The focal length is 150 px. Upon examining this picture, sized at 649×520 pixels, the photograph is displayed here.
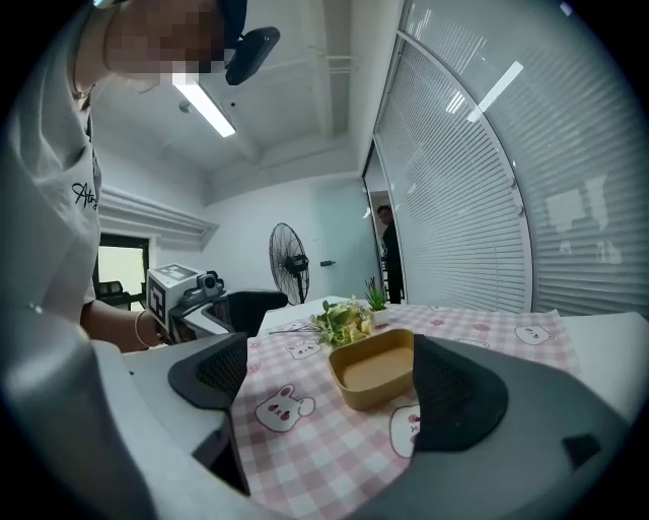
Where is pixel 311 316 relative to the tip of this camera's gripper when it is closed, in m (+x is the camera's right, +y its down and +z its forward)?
(-0.032, 0.103, 0.294)

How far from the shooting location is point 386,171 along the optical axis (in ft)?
4.593

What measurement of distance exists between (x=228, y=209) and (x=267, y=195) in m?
0.831

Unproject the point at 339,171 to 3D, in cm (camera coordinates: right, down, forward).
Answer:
(23.0, -152.6, 246.1)

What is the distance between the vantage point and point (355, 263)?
7.756ft

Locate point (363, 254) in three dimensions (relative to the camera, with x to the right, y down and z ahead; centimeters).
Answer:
(58.7, -6.8, 236.0)

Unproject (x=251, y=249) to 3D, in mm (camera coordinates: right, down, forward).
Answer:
(-1269, -161, 2482)

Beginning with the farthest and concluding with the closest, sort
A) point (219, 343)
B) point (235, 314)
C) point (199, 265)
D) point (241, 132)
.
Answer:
point (199, 265), point (241, 132), point (235, 314), point (219, 343)

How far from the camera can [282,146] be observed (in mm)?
2581

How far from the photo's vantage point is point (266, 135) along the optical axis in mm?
2279

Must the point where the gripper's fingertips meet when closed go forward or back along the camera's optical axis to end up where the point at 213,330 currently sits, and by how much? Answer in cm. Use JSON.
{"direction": "forward", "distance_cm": 1.9}

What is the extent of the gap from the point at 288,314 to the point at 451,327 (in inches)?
25.01

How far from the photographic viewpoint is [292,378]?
249 mm

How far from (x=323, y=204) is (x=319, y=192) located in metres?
0.234

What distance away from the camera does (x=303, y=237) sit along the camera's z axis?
2.426 metres

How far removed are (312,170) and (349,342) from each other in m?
2.818

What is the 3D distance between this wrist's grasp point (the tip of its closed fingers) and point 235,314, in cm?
18.5

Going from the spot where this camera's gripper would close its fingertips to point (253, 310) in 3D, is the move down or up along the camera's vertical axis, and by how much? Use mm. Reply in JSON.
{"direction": "down", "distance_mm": 31}

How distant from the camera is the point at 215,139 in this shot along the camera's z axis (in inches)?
75.05

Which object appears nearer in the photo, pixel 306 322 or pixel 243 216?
pixel 306 322

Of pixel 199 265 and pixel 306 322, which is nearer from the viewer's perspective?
pixel 306 322

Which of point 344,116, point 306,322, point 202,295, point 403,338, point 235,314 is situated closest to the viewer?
point 202,295

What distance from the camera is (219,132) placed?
140.6 cm

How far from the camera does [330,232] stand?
2402 mm

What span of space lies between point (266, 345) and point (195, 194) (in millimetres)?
3460

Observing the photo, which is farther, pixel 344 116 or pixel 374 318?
pixel 344 116

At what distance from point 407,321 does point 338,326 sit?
215mm
